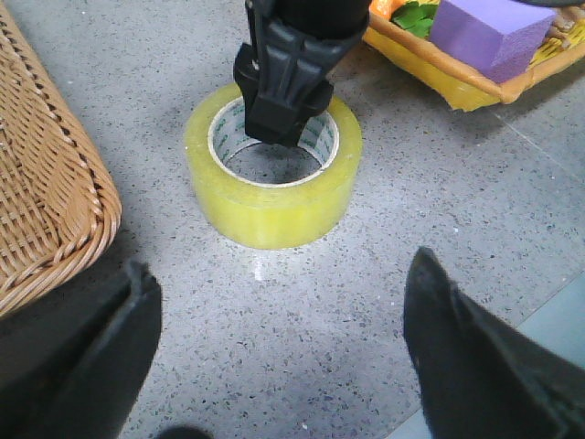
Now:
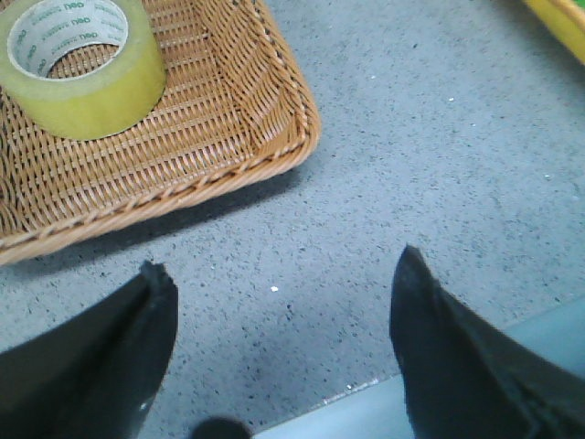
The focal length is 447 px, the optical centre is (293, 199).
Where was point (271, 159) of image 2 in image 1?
[50, 265]
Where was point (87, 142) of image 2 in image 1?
out of view
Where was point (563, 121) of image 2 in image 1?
[425, 150]
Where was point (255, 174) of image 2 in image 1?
[25, 290]
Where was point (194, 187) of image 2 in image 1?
out of view
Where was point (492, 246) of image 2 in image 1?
[374, 308]
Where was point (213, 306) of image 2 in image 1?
out of view
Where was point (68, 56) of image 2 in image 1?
out of view
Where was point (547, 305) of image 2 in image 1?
hidden
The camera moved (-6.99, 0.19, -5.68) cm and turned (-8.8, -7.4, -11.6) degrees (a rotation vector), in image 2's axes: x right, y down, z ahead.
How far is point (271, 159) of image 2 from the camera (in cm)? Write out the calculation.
Match in image 1: (50, 265)
Lens distortion: small
Without the rotation = (50, 265) rotated by (8.8, 7.4, 11.6) degrees = (120, 153)
Shift in x = 120 − 271 = -151 px
Pixels from centre = 120 − 293 = -173 px
Depth = (focal length × move right − pixels from centre × move ahead) / shift = (447 × (-6.99) − (-173) × (-5.68)) / (-151) = (-3124.53 − 982.64) / (-151) = -4107.17 / (-151) = 27.2 cm
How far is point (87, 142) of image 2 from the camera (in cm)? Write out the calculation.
Match in image 1: out of view, so can't triangulate
Depth by eye ≈ 33.8 cm
